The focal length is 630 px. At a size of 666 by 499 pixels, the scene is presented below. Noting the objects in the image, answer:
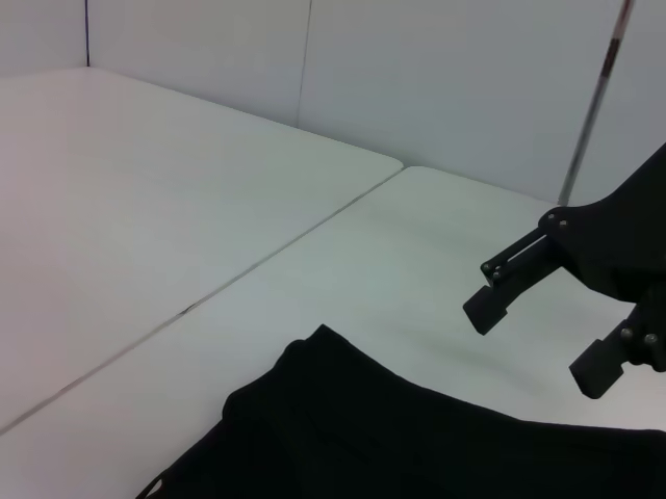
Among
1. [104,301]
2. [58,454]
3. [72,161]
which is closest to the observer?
[58,454]

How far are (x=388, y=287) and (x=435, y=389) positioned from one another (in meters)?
0.131

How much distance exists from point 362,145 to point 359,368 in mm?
503

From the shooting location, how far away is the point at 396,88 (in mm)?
827

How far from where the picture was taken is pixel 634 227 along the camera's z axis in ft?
1.065

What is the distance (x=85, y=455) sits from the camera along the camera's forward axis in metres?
0.344

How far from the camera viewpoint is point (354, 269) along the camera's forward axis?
56.5cm

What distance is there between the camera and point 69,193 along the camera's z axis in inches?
24.53

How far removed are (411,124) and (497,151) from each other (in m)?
0.117

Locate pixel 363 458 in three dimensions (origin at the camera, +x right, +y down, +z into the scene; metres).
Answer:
(0.021, 0.116, 0.359)

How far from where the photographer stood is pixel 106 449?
0.350 metres

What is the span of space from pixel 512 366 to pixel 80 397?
29.6 centimetres

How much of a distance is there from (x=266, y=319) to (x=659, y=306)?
266mm

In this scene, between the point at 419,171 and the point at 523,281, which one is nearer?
the point at 523,281

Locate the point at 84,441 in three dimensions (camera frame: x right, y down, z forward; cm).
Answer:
(-13.3, 10.4, 35.3)

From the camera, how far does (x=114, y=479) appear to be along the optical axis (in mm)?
333

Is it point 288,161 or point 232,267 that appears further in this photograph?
point 288,161

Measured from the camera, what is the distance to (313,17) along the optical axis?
844 millimetres

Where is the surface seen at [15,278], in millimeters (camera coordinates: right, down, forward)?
(-235, 19, 483)

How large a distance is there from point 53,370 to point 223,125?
536mm

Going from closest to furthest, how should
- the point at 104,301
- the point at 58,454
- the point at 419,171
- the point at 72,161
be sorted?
1. the point at 58,454
2. the point at 104,301
3. the point at 72,161
4. the point at 419,171

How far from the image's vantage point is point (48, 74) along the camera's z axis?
0.964 m

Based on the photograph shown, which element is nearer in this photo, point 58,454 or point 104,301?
point 58,454
